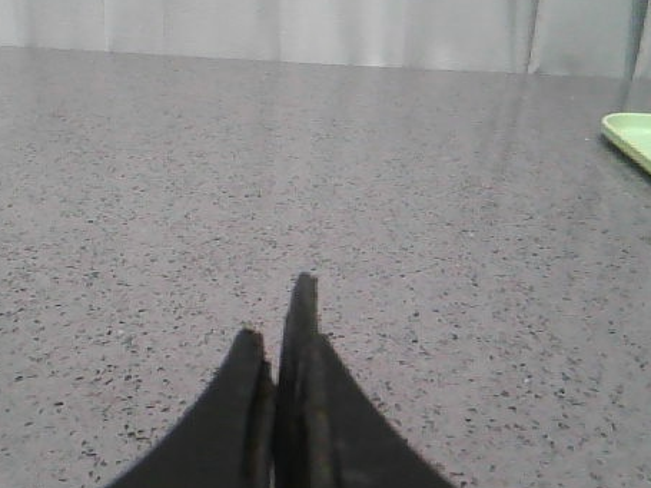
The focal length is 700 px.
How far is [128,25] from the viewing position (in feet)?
2.344

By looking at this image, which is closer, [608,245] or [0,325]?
[0,325]

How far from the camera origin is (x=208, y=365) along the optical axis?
255 millimetres

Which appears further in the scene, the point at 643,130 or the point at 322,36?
the point at 322,36

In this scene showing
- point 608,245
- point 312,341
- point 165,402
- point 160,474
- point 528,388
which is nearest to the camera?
point 160,474

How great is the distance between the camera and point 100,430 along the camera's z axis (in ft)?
0.726

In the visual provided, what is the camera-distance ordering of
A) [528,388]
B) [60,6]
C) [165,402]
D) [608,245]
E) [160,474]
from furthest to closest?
1. [60,6]
2. [608,245]
3. [528,388]
4. [165,402]
5. [160,474]

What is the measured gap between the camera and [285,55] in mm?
739

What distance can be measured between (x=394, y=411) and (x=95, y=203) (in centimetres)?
21.7

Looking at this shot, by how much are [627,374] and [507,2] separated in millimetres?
539

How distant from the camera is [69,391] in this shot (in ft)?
0.776

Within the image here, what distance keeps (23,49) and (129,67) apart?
0.141 meters

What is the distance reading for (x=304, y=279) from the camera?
0.469 feet

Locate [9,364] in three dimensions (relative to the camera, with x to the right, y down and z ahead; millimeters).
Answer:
(-113, 43, 248)

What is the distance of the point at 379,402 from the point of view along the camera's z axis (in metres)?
0.243

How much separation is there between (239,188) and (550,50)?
0.461m

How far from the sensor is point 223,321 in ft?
0.924

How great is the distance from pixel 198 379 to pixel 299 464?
16.4 cm

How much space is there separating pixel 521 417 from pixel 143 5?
23.95 inches

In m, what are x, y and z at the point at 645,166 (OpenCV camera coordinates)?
(0.204, -0.050, 0.461)

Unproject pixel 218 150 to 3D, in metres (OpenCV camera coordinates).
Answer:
(-0.072, -0.063, 0.468)

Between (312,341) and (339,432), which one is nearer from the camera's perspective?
(339,432)

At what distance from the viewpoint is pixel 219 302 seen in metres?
0.294
